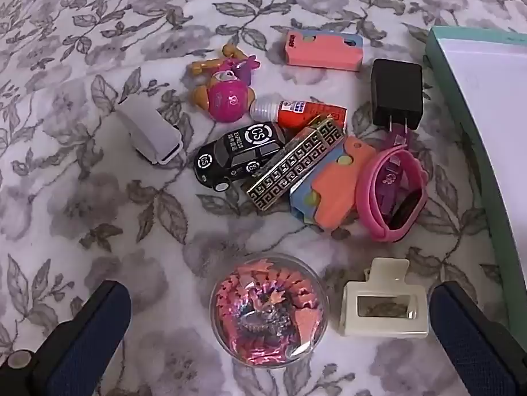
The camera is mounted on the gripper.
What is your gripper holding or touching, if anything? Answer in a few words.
It isn't holding anything.
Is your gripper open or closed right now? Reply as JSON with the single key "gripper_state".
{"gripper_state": "open"}
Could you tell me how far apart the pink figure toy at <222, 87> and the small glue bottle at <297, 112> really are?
Approximately 6.0 cm.
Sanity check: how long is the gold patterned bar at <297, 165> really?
Approximately 8.0 cm.
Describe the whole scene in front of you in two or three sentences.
A collection of small items lies on a white cloth printed with grey flowers and leaves, including a black toy car, a pink and orange figure, a red tube with a white cap, a pink band and a black plug-like block. Nearer to me are a round clear container with pink contents and a cream hair clip. A white object with a green edge is partly visible on the right.
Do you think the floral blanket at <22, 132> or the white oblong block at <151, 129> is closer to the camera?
The white oblong block.
